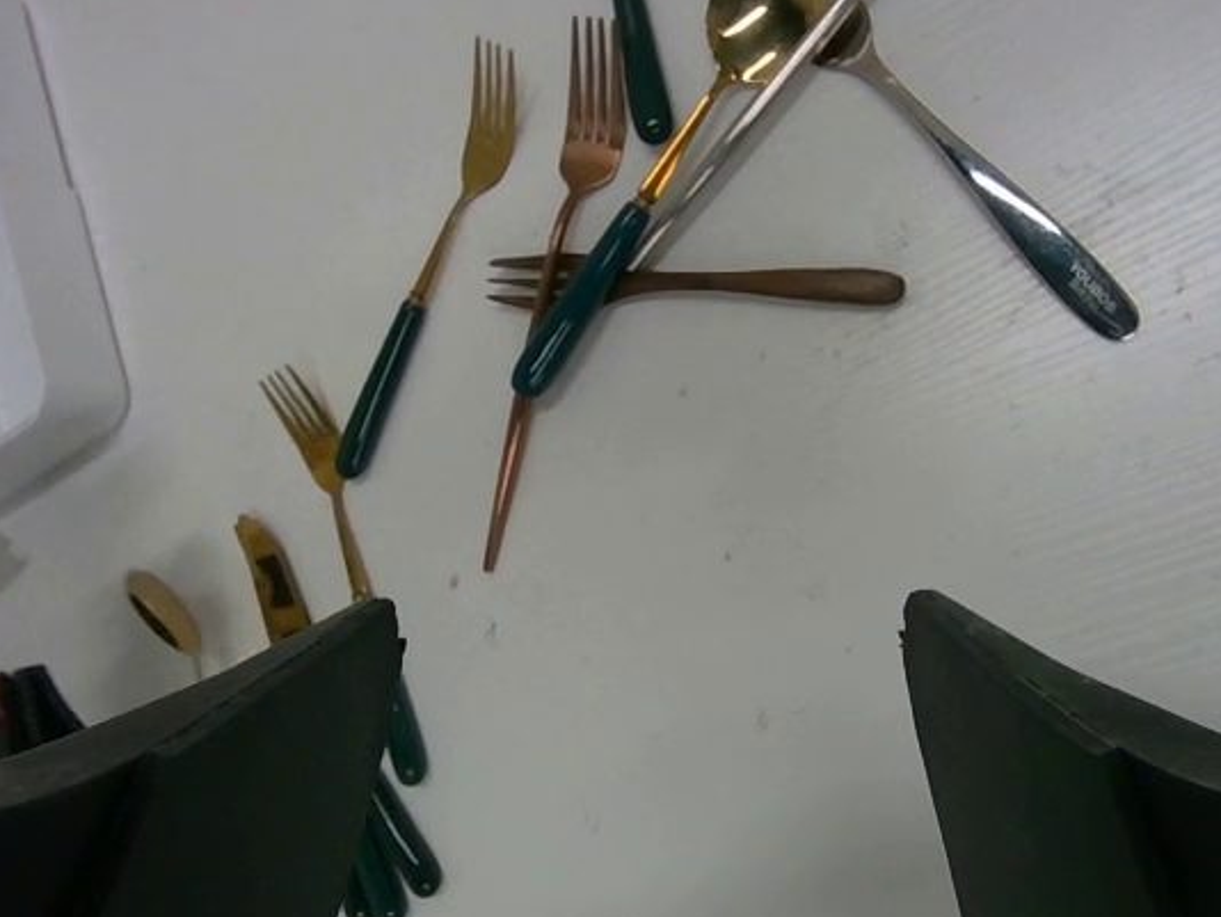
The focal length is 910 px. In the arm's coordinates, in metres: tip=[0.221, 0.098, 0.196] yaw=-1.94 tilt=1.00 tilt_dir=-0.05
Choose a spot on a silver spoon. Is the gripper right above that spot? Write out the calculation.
Silver spoon: pixel (1071, 273)
Going straight down, the gripper lands at: (893, 577)
Offset right in the picture ≈ 0.058 m
Offset up in the picture ≈ 0.094 m
Picture right, in the arm's axes = (cos(yaw), sin(yaw)) = (cos(-1.94), sin(-1.94)) = (-0.361, -0.933)
Picture up, in the arm's axes = (-sin(yaw), cos(yaw)) = (0.933, -0.361)
Move = offset right × picture right + offset up × picture up = 0.058 × (-0.361, -0.933) + 0.094 × (0.933, -0.361) = (0.067, -0.088) m
New position = tip + move = (0.221, 0.098) + (0.067, -0.088) = (0.288, 0.010) m
Distance to move = √(0.067² + (-0.088)²) = 0.111 m
Lined up (within 0.02 m)? 0.111 ≥ 0.02, so no
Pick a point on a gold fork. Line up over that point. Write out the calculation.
Gold fork: pixel (497, 108)
Going straight down, the gripper lands at: (893, 577)
Offset right in the picture ≈ -0.153 m
Offset up in the picture ≈ 0.192 m
Picture right, in the arm's axes = (cos(yaw), sin(yaw)) = (cos(-1.94), sin(-1.94)) = (-0.361, -0.933)
Picture up, in the arm's axes = (-sin(yaw), cos(yaw)) = (0.933, -0.361)
Move = offset right × picture right + offset up × picture up = -0.153 × (-0.361, -0.933) + 0.192 × (0.933, -0.361) = (0.234, 0.073) m
New position = tip + move = (0.221, 0.098) + (0.234, 0.073) = (0.455, 0.171) m
Distance to move = √(0.234² + 0.073²) = 0.245 m
Lined up already (within 0.02 m)? 0.245 ≥ 0.02, so no
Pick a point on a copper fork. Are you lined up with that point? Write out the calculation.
Copper fork: pixel (302, 412)
Going straight down, the gripper lands at: (893, 577)
Offset right in the picture ≈ -0.265 m
Offset up in the picture ≈ 0.074 m
Picture right, in the arm's axes = (cos(yaw), sin(yaw)) = (cos(-1.94), sin(-1.94)) = (-0.361, -0.933)
Picture up, in the arm's axes = (-sin(yaw), cos(yaw)) = (0.933, -0.361)
Move = offset right × picture right + offset up × picture up = -0.265 × (-0.361, -0.933) + 0.074 × (0.933, -0.361) = (0.165, 0.221) m
New position = tip + move = (0.221, 0.098) + (0.165, 0.221) = (0.386, 0.319) m
Distance to move = √(0.165² + 0.221²) = 0.276 m
Lined up (within 0.02 m)? 0.276 ≥ 0.02, so no
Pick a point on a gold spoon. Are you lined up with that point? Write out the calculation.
Gold spoon: pixel (161, 607)
Going straight down, the gripper lands at: (893, 577)
Offset right in the picture ≈ -0.367 m
Offset up in the picture ≈ -0.016 m
Picture right, in the arm's axes = (cos(yaw), sin(yaw)) = (cos(-1.94), sin(-1.94)) = (-0.361, -0.933)
Picture up, in the arm's axes = (-sin(yaw), cos(yaw)) = (0.933, -0.361)
Move = offset right × picture right + offset up × picture up = -0.367 × (-0.361, -0.933) + (-0.016) × (0.933, -0.361) = (0.118, 0.348) m
New position = tip + move = (0.221, 0.098) + (0.118, 0.348) = (0.339, 0.446) m
Distance to move = √(0.118² + 0.348²) = 0.367 m
Lined up (within 0.02 m)? 0.367 ≥ 0.02, so no
